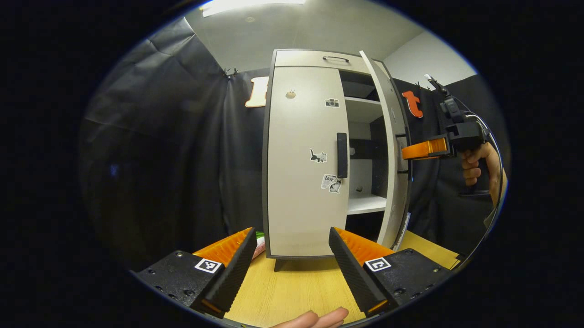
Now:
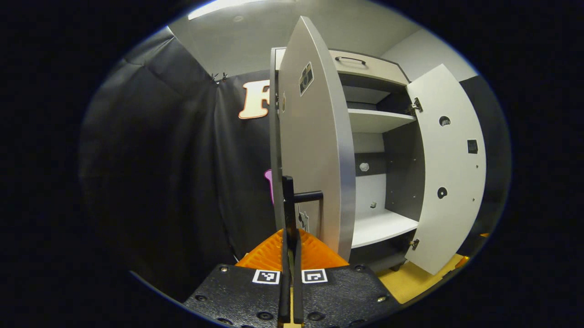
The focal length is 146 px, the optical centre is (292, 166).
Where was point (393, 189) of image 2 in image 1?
[377, 174]
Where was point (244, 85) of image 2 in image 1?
[252, 80]
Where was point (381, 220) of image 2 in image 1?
[361, 201]
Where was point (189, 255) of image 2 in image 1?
[182, 220]
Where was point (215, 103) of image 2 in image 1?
[225, 93]
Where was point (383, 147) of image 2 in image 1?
[370, 135]
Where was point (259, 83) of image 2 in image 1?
[264, 78]
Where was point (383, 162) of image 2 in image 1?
[370, 149]
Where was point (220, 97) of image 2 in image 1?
[230, 89]
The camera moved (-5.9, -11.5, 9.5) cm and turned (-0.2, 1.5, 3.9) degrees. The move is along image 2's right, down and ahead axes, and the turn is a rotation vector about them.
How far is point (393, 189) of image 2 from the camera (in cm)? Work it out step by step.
Match in image 1: (377, 174)
Lens distortion: too large to triangulate
Depth ≈ 58.5 cm
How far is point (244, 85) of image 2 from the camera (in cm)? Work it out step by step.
Match in image 1: (252, 80)
Lens distortion: too large to triangulate
Depth ≈ 76.1 cm
